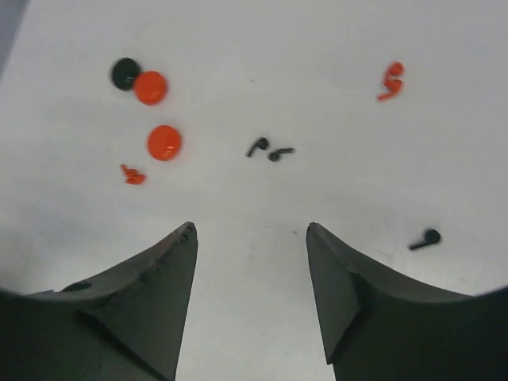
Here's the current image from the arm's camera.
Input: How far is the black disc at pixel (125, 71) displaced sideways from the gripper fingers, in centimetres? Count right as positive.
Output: -19.1
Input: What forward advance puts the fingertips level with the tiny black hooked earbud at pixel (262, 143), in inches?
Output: 8.3
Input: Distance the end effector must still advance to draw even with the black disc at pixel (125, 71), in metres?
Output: 0.346
